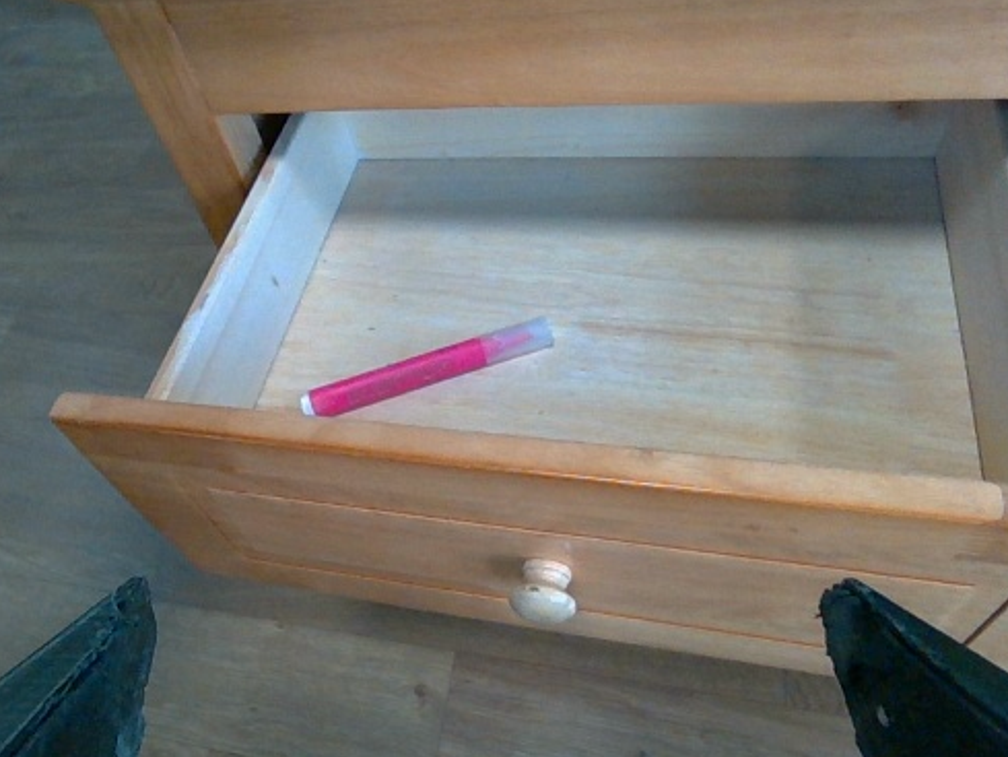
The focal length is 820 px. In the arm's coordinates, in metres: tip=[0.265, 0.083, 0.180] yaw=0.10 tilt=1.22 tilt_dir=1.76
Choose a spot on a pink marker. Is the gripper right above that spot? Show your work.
Pink marker: pixel (427, 370)
Spot straight below the gripper: below the picture
Gap right in the picture ≈ -0.045 m
Gap up in the picture ≈ 0.231 m
Picture right, in the arm's axes = (cos(yaw), sin(yaw)) = (cos(0.10), sin(0.10)) = (0.995, 0.100)
Picture up, in the arm's axes = (-sin(yaw), cos(yaw)) = (-0.100, 0.995)
Move = gap right × picture right + gap up × picture up = -0.045 × (0.995, 0.100) + 0.231 × (-0.100, 0.995) = (-0.068, 0.225) m
New position = tip + move = (0.265, 0.083) + (-0.068, 0.225) = (0.197, 0.308) m
Distance to move = √((-0.068)² + 0.225²) = 0.235 m
Lined up (within 0.02 m)? 0.235 ≥ 0.02, so no
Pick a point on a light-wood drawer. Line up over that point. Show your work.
Light-wood drawer: pixel (367, 537)
Spot straight below the gripper: below the picture
Gap right in the picture ≈ -0.066 m
Gap up in the picture ≈ 0.123 m
Picture right, in the arm's axes = (cos(yaw), sin(yaw)) = (cos(0.10), sin(0.10)) = (0.995, 0.100)
Picture up, in the arm's axes = (-sin(yaw), cos(yaw)) = (-0.100, 0.995)
Move = gap right × picture right + gap up × picture up = -0.066 × (0.995, 0.100) + 0.123 × (-0.100, 0.995) = (-0.078, 0.116) m
New position = tip + move = (0.265, 0.083) + (-0.078, 0.116) = (0.187, 0.199) m
Distance to move = √((-0.078)² + 0.116²) = 0.140 m
Already lined up (within 0.02 m)? 0.140 ≥ 0.02, so no
